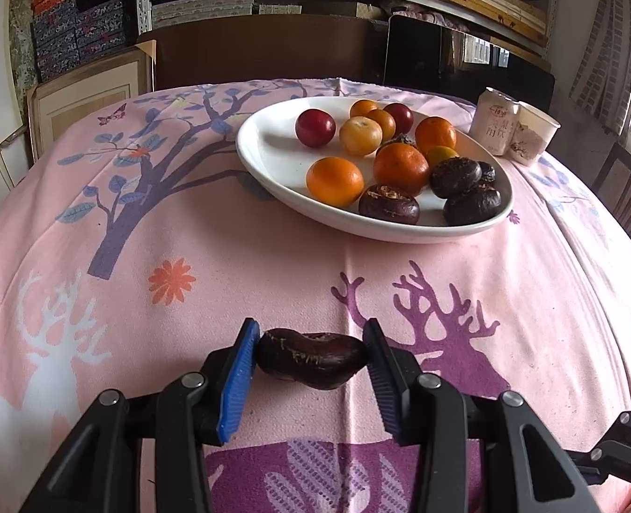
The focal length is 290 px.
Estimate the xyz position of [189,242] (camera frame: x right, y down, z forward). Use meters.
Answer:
(-0.085, -0.009, 0.182)

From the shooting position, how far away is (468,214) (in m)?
0.181

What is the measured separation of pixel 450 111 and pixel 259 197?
0.427 m

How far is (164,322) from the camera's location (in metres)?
0.141

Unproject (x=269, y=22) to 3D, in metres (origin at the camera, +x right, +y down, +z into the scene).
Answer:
(-0.159, -0.841, 0.774)

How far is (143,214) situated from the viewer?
19.9cm

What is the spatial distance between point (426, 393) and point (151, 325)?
0.461 feet

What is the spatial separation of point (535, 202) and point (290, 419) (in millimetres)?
342

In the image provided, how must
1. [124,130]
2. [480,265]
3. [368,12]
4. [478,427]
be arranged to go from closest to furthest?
[478,427], [480,265], [124,130], [368,12]

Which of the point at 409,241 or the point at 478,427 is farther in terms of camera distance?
the point at 409,241

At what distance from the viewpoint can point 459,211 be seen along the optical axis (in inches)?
7.31

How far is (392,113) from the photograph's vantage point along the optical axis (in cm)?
28.9

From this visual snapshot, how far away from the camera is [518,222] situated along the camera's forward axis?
23.5 cm

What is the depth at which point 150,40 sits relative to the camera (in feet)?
2.258

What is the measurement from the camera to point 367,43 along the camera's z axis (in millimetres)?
862

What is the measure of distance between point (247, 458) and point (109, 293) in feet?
0.423

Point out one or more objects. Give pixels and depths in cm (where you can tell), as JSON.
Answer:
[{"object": "dark brown water chestnut", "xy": [312, 358]}, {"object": "paper cup", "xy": [534, 131], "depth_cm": 29.1}, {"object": "drink can", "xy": [496, 120], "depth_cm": 30.4}, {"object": "white plate", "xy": [267, 153], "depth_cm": 24.4}]

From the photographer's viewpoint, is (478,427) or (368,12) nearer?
(478,427)
